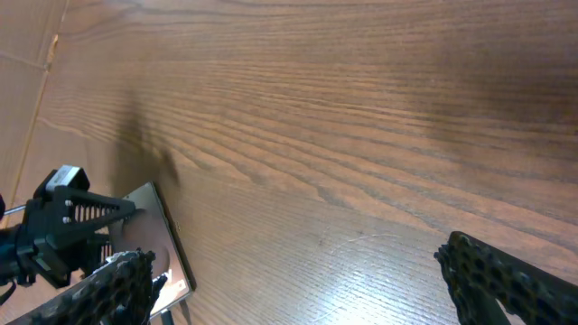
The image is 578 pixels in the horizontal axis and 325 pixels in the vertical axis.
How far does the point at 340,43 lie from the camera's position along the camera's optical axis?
11.24 inches

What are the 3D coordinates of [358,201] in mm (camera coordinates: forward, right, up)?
(252, 62, -35)

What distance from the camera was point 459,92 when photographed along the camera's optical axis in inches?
8.82

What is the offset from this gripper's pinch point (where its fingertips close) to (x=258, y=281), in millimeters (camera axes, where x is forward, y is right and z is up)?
(197, -27, -85)

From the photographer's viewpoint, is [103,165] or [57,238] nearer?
[57,238]

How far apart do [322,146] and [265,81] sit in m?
0.106

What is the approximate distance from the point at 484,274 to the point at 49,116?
810mm

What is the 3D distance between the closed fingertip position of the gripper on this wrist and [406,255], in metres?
0.165

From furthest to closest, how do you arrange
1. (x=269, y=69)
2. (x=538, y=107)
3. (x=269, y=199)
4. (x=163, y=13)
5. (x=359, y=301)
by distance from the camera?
(x=163, y=13) → (x=269, y=69) → (x=269, y=199) → (x=359, y=301) → (x=538, y=107)

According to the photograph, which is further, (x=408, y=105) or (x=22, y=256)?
(x=22, y=256)

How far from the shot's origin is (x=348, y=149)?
265 mm

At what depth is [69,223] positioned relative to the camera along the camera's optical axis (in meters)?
0.289

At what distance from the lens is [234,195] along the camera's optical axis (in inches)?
12.82

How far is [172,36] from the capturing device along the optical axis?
1.430ft

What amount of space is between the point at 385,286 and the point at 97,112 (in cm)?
54.0

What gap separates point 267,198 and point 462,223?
0.567 ft

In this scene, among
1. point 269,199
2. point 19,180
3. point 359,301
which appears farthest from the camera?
point 19,180

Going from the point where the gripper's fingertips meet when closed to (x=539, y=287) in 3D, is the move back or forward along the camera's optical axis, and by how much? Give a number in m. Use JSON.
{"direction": "back", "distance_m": 0.034}

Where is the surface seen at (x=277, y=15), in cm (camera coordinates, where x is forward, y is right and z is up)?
(33.4, -1.0, 16.6)

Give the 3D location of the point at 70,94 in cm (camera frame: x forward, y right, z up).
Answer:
(59.5, -44.2, 13.7)

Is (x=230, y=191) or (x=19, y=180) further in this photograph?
(x=19, y=180)

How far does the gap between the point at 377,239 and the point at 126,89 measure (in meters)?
0.454

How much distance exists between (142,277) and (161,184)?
327 mm

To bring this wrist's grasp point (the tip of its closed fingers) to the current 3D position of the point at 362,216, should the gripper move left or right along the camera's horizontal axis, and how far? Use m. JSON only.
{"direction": "right", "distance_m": 0.065}

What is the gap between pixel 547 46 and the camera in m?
0.200

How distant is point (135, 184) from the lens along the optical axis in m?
0.427

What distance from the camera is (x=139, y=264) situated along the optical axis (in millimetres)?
92
